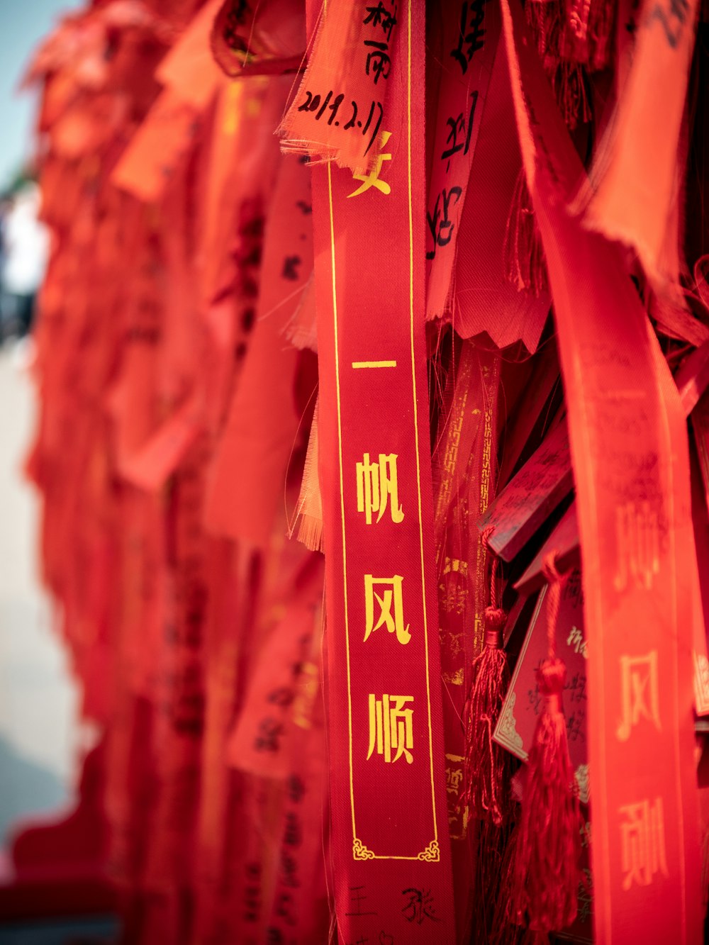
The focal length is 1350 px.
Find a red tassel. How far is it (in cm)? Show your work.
Location: (547, 804)
Edges: (544, 932), (550, 558)
Apparent span = sqrt((550 - 544)**2 + (932 - 558)**2) = 374 px
Real span ~ 16.5 cm
Depth = focal length * real span / apparent span = 1350 * 16.5 / 374 = 59.6 cm
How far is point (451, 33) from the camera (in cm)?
67.6
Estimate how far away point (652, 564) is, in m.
0.59
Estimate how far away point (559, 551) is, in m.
0.60
